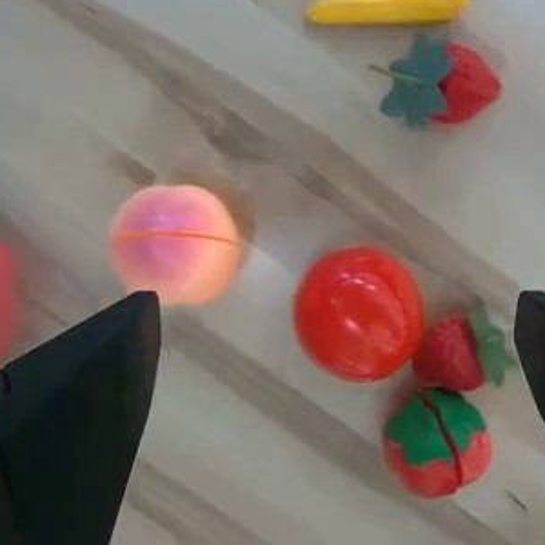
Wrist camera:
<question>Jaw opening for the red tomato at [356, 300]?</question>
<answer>Probably around 5.1 cm.</answer>
